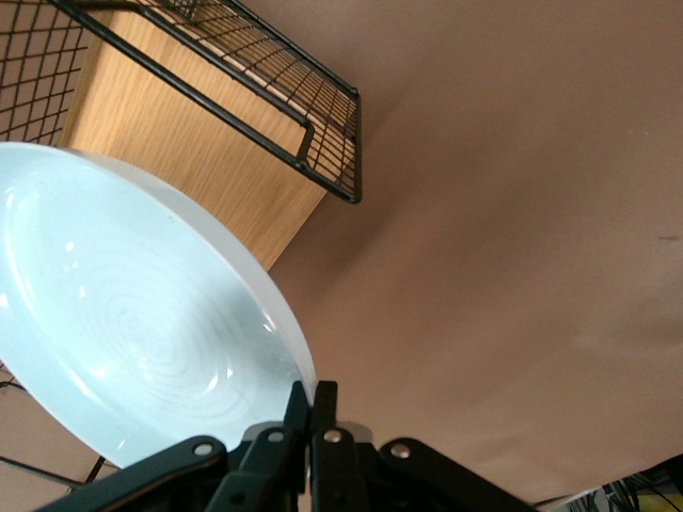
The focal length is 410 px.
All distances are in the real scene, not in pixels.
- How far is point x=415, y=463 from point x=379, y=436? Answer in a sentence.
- Going straight from point x=415, y=463 to point x=379, y=436 covers 23.4 inches.
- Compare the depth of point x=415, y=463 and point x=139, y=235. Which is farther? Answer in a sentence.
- From the camera's viewpoint, the farther of point x=415, y=463 and point x=139, y=235 is point x=139, y=235.
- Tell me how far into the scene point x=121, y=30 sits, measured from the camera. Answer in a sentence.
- Looking through the camera, point x=121, y=30 is about 8.7 inches away.
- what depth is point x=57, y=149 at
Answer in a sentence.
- By my estimate, point x=57, y=149 is 5.1 inches from the camera.
